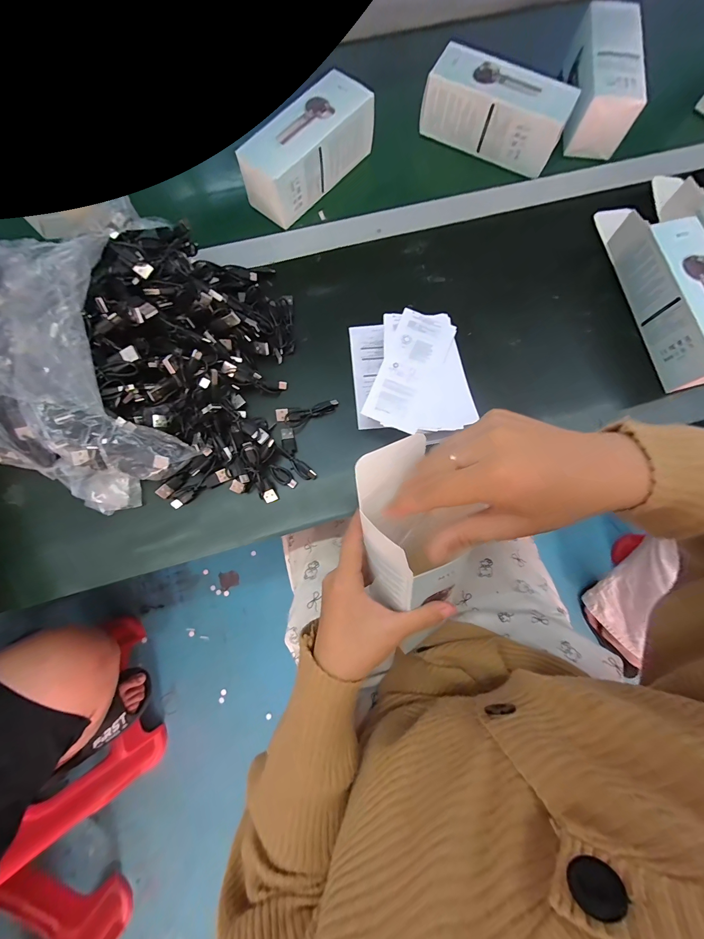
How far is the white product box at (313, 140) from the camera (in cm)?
39.0
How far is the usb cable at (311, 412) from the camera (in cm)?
35.2
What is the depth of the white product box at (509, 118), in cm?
39.8
